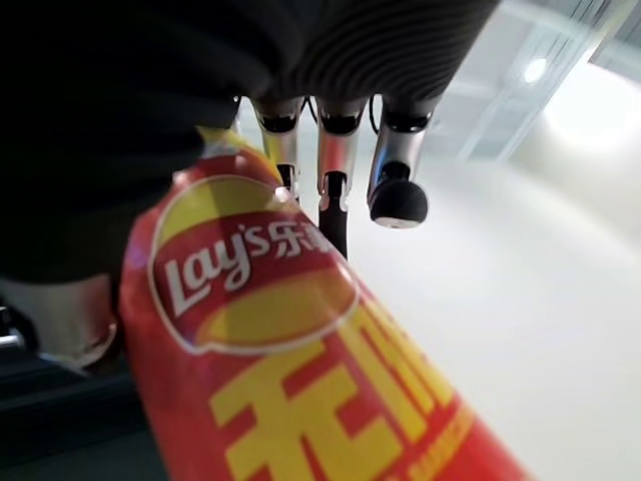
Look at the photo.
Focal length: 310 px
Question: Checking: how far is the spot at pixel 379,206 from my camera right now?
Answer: Around 116 millimetres

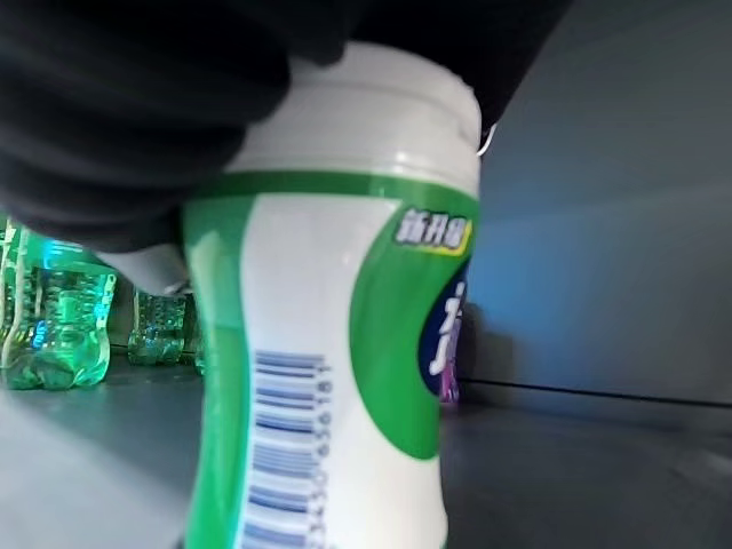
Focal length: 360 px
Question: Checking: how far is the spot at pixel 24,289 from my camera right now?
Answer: Around 263 millimetres

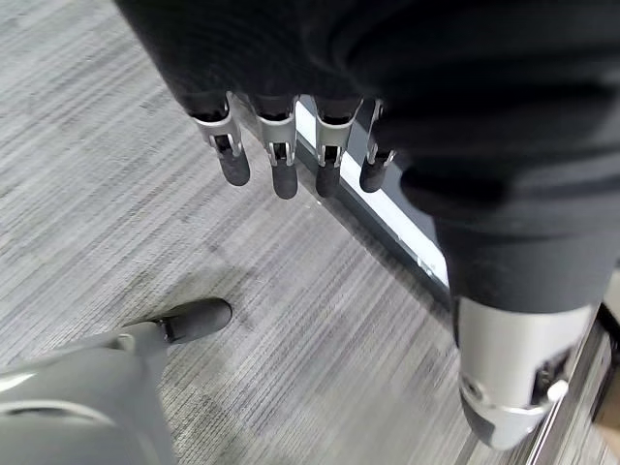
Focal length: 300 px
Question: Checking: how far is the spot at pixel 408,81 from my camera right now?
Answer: Around 54 millimetres

